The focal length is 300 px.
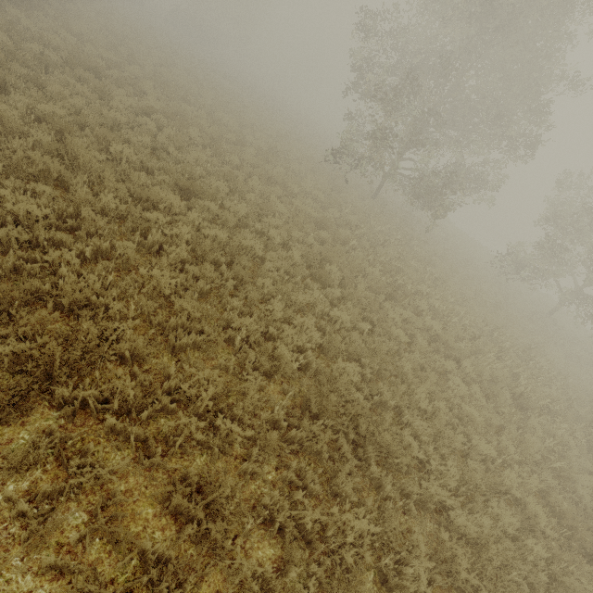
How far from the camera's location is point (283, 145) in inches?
781

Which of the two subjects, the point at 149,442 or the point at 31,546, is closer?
the point at 31,546

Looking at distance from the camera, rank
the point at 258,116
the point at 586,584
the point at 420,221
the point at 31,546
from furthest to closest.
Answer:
the point at 258,116, the point at 420,221, the point at 586,584, the point at 31,546

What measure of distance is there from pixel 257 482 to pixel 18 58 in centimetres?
1358

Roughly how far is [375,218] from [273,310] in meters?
11.4

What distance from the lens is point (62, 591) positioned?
2457 mm

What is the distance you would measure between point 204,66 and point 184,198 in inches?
1039

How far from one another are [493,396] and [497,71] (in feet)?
57.6

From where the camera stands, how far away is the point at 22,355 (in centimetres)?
324

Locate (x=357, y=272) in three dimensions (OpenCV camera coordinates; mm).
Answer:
(2016, -785, 9852)

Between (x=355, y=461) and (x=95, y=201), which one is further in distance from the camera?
(x=95, y=201)

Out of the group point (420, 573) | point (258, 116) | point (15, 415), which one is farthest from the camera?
point (258, 116)

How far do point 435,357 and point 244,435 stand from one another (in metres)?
6.33

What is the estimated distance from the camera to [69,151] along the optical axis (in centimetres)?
661

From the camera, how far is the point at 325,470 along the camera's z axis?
15.2ft

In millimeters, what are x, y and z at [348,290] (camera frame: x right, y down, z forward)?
(1515, -174, 8578)

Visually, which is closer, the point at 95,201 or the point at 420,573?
the point at 420,573

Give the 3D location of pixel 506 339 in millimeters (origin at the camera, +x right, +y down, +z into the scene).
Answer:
(8389, 1722, 11852)

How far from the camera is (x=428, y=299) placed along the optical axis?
11.3 metres

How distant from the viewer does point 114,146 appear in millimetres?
7590

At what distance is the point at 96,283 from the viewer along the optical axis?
15.9ft

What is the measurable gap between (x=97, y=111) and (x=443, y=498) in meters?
13.1
